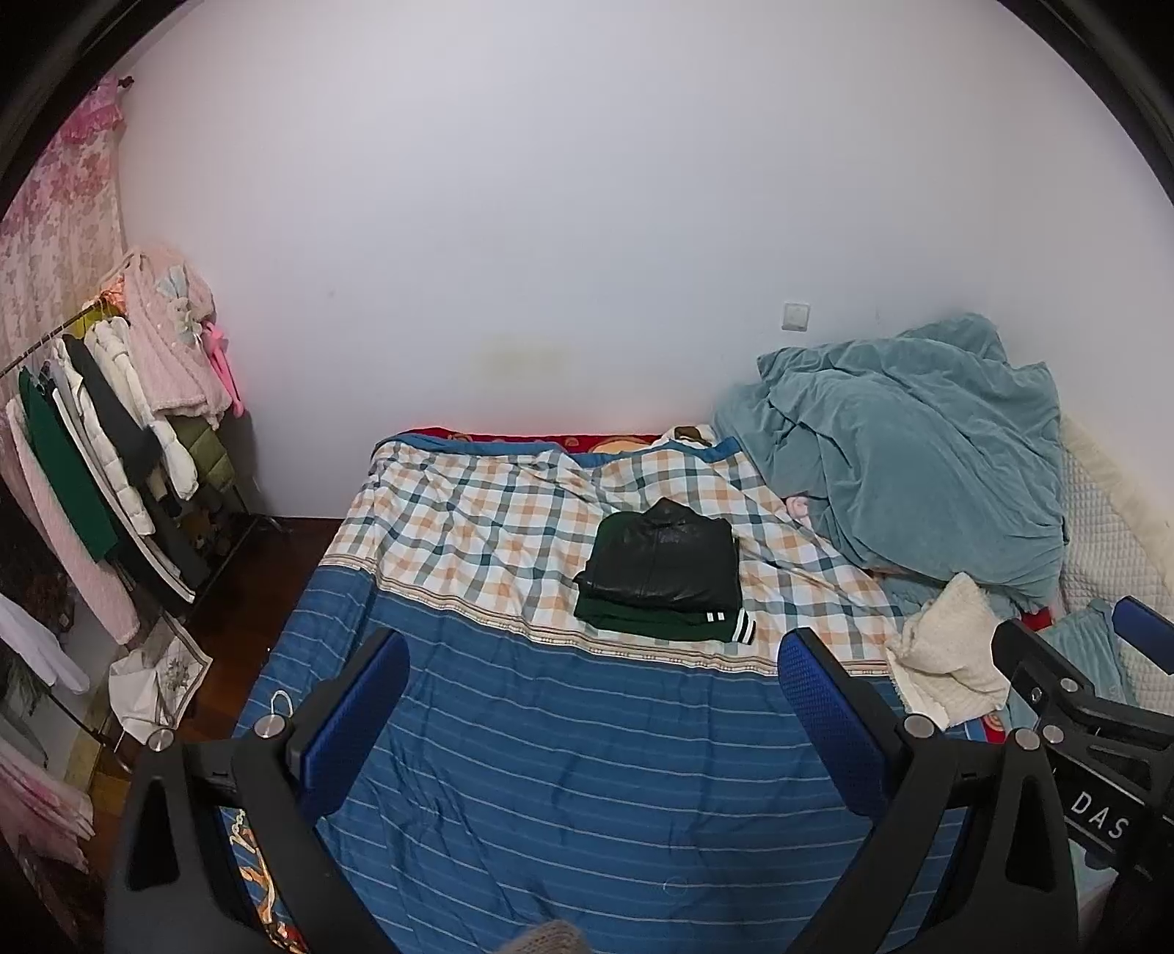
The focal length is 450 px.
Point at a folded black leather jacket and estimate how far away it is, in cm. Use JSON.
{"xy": [664, 553], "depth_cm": 86.3}
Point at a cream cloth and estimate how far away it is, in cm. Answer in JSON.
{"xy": [946, 660], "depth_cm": 60.1}
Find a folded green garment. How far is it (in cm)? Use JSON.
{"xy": [660, 621], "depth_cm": 78.3}
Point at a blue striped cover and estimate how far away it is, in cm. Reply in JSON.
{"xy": [557, 770], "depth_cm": 59.2}
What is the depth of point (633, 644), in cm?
77.2
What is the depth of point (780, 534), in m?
0.941
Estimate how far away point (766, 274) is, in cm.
100.5
